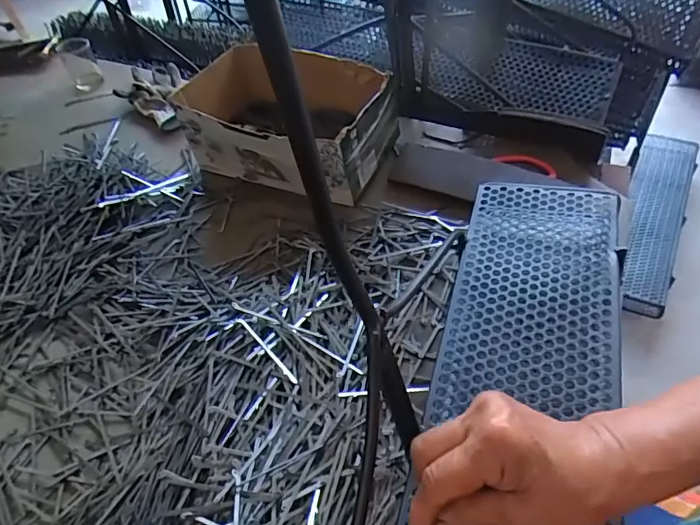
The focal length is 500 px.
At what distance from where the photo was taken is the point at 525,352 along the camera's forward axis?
42.4 cm

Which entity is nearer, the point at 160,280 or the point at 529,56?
the point at 160,280

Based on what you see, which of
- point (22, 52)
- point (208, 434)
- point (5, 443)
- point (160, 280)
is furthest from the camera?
point (22, 52)

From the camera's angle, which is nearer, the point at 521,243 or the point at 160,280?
the point at 521,243

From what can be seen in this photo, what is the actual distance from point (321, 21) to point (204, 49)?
397 mm

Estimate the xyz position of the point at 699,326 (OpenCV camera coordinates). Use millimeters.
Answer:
(736, 134, 1054)

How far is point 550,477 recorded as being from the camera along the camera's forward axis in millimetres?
253

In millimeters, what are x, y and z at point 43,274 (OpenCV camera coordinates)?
(-399, 15, 652)

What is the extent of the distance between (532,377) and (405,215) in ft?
1.013

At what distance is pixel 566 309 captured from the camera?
44.4 cm

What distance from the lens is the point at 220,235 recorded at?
690mm

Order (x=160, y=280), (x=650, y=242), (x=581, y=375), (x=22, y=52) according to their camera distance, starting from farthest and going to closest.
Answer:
(x=650, y=242), (x=22, y=52), (x=160, y=280), (x=581, y=375)

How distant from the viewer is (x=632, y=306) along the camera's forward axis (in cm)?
107.5

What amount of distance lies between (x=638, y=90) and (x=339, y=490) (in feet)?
2.768

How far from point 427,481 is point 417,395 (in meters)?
0.222

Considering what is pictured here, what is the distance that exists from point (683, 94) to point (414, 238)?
1.389m

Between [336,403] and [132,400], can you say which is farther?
[132,400]

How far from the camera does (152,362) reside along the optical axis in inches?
22.02

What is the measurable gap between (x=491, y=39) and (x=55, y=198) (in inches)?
29.86

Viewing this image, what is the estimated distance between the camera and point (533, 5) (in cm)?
82.6

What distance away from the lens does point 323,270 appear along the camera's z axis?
23.84 inches

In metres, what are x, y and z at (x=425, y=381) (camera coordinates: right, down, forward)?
(0.077, 0.121, 0.509)

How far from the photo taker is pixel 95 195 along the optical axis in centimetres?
72.7
